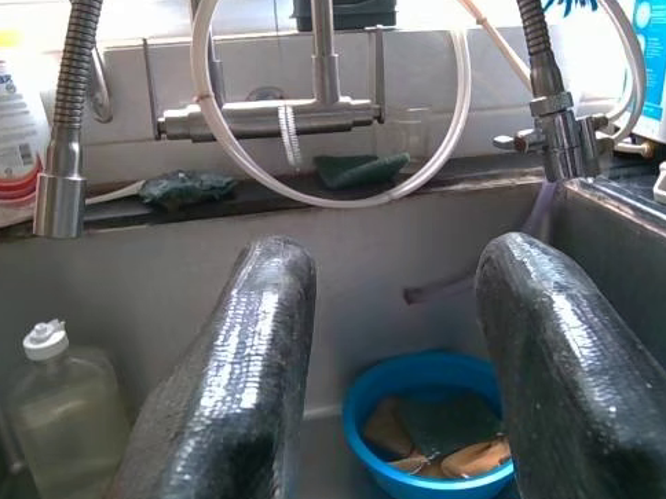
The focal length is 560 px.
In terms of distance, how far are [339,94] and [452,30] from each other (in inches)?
4.98

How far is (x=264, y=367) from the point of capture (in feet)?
0.210

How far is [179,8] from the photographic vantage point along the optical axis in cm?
45.0

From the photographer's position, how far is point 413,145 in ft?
1.581

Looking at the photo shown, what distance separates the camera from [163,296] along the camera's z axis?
18.40 inches

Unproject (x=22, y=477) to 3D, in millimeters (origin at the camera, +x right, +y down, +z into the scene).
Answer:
(-265, 195, 483)

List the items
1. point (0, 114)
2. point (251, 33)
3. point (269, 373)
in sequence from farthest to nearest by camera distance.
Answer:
point (251, 33), point (0, 114), point (269, 373)

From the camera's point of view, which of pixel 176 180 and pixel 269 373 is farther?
pixel 176 180

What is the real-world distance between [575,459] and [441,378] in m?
0.469

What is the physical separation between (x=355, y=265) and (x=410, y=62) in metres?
0.187

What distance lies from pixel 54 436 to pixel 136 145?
0.239 meters

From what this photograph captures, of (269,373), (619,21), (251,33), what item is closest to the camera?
(269,373)

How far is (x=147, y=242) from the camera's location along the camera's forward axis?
1.476 feet

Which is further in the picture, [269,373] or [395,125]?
[395,125]

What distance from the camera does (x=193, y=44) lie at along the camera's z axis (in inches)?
16.24

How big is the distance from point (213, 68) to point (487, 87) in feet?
0.806

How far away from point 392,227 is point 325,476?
0.716ft

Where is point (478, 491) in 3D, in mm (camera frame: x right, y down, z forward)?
(107, 178, 400)

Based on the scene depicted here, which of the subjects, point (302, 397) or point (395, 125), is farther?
point (395, 125)

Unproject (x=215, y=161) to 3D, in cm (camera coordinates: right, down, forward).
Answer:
(-10.2, -7.7, 47.7)

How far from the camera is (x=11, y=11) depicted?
18.39 inches

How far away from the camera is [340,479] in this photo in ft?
1.512

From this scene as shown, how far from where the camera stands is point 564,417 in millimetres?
63
